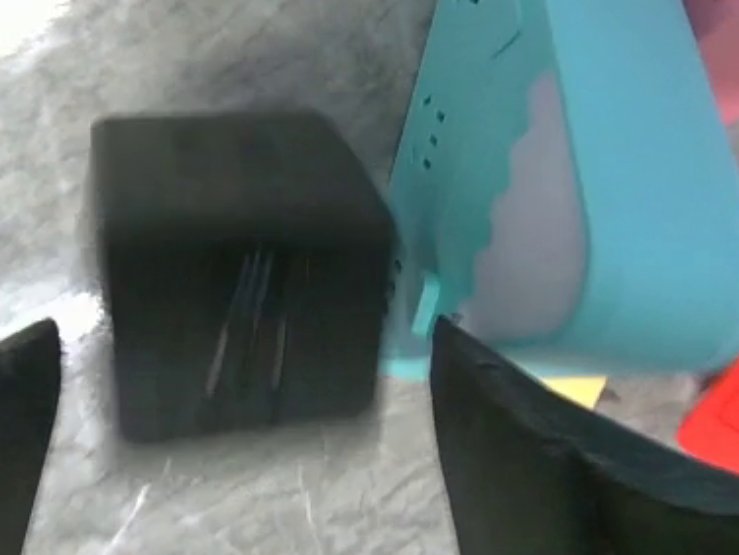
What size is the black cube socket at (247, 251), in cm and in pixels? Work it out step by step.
True span ≈ 7.3 cm
Edge pixels: (232, 115), (267, 426)
Span in the image = sqrt((267 - 232)^2 + (426 - 115)^2) = 313 px
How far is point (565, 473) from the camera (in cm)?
8.1
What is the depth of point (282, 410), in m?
0.163
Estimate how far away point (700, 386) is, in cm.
26.3
